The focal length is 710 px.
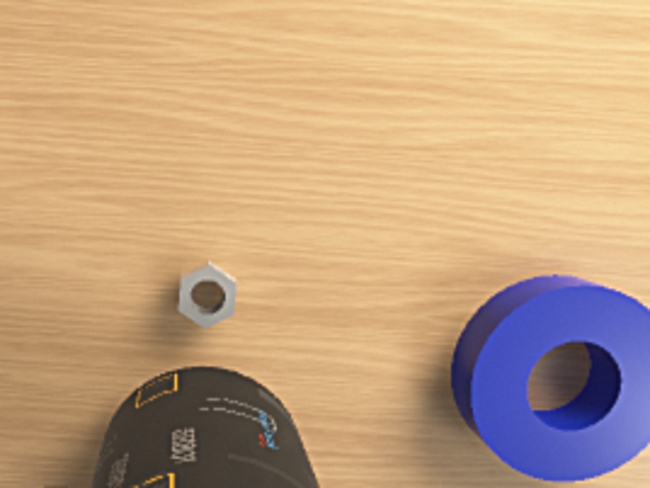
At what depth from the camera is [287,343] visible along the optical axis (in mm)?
257

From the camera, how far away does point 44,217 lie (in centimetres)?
23.4

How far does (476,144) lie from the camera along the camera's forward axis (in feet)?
0.853

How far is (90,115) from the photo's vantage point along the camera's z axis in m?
0.233

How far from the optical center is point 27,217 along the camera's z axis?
0.765 feet

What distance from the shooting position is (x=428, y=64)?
0.830 ft

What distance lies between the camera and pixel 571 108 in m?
0.265

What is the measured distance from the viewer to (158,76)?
23.6 centimetres
